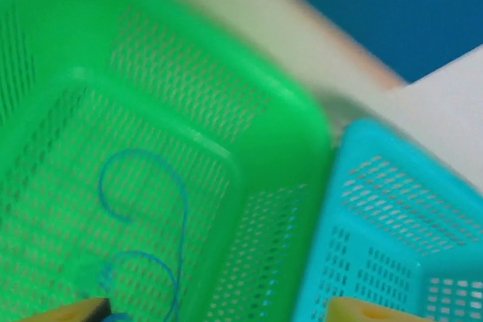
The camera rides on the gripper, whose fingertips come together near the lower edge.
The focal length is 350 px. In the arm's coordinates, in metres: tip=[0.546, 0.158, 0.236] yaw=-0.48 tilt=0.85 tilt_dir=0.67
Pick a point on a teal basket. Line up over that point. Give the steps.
Teal basket: pixel (405, 239)
Going straight down, the gripper lands at: (111, 304)
Gap right in the image ~ 0.311 m
Gap up in the image ~ 0.063 m
Image right, in the arm's axes = (cos(yaw), sin(yaw)) = (cos(-0.48), sin(-0.48)) = (0.887, -0.462)
Image up, in the arm's axes = (-sin(yaw), cos(yaw)) = (0.462, 0.887)
Move = gap right * image right + gap up * image up = 0.311 * (0.887, -0.462) + 0.063 * (0.462, 0.887) = (0.305, -0.088) m
Target = tip + move = (0.546, 0.158) + (0.305, -0.088) = (0.851, 0.070) m
Distance to move = sqrt(0.305**2 + (-0.088)**2) = 0.317 m
Lined up to begin with (within 0.02 m)? 0.317 >= 0.02, so no
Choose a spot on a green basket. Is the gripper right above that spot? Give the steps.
Green basket: pixel (62, 71)
Going straight down, the gripper lands at: (111, 304)
Gap right in the image ~ -0.056 m
Gap up in the image ~ 0.181 m
Image right, in the arm's axes = (cos(yaw), sin(yaw)) = (cos(-0.48), sin(-0.48)) = (0.887, -0.462)
Image up, in the arm's axes = (-sin(yaw), cos(yaw)) = (0.462, 0.887)
Move = gap right * image right + gap up * image up = -0.056 * (0.887, -0.462) + 0.181 * (0.462, 0.887) = (0.034, 0.186) m
Target = tip + move = (0.546, 0.158) + (0.034, 0.186) = (0.580, 0.344) m
Distance to move = sqrt(0.034**2 + 0.186**2) = 0.189 m
Lined up (within 0.02 m)? 0.189 >= 0.02, so no
